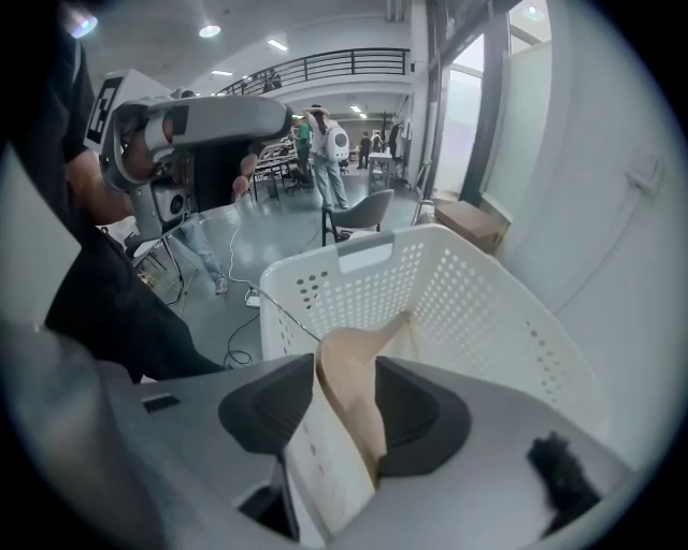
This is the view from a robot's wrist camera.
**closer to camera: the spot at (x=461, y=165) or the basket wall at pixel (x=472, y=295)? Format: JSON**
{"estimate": "basket wall at pixel (x=472, y=295)"}

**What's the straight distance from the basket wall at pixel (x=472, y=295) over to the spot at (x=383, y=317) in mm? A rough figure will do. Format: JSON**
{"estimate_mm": 178}

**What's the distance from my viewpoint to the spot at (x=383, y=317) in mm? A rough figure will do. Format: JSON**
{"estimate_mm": 330}

